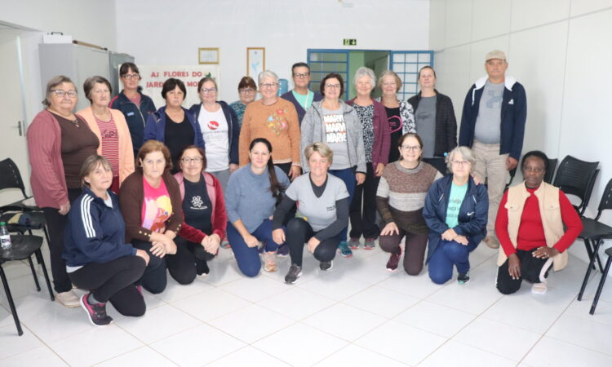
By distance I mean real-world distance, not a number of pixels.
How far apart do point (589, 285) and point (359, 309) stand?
67.5 inches

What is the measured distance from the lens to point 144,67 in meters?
6.75

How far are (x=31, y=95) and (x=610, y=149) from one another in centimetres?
569

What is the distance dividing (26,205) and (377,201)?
8.95 ft

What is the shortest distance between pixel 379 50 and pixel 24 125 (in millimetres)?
5043

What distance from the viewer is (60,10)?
5.42 meters

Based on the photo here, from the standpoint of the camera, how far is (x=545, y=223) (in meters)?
3.04

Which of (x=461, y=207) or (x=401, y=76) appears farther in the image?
(x=401, y=76)

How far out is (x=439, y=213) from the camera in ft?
10.6

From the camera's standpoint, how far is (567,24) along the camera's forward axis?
12.8 ft

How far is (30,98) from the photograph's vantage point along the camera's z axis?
16.7 feet

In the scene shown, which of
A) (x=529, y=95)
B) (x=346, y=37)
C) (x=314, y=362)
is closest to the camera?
(x=314, y=362)

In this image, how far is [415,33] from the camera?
7223mm

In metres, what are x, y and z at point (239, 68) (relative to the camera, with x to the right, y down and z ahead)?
(-1.05, -1.81, 7.16)

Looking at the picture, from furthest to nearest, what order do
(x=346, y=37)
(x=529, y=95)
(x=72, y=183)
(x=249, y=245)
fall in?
(x=346, y=37) > (x=529, y=95) > (x=249, y=245) > (x=72, y=183)

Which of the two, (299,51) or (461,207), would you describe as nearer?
(461,207)

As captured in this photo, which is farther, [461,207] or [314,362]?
[461,207]

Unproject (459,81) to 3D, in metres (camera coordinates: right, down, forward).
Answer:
(2.10, -1.40, 6.21)

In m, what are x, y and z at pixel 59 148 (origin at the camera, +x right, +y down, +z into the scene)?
(-1.44, -0.20, 2.65)

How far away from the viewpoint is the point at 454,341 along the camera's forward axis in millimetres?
2418

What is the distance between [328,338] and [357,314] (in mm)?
354

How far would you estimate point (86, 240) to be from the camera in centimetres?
246

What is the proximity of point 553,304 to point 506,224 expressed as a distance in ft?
1.91
